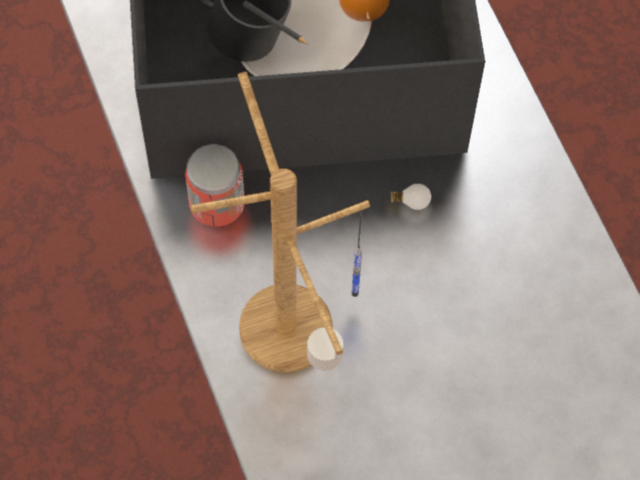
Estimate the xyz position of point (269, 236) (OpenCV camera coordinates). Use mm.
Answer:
(-62, -4, 2013)

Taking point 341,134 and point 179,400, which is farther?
point 179,400

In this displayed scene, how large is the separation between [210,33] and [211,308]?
0.346 meters

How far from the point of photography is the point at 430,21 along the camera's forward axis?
7.038 feet

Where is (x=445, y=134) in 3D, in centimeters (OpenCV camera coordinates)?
(15.4, -13.0, 201.6)

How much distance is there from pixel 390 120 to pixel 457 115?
0.267ft

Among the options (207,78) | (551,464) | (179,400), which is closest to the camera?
(551,464)

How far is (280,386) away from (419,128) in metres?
0.357

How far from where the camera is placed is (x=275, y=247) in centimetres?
172.9

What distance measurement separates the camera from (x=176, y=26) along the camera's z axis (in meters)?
2.137

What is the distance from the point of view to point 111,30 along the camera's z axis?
7.011ft

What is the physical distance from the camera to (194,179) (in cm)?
193.3

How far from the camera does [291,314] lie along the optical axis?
1.890 meters

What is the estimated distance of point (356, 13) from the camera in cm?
198.2

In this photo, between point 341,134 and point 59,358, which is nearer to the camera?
point 341,134

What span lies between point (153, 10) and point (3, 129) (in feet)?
2.876

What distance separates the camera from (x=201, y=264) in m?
1.996
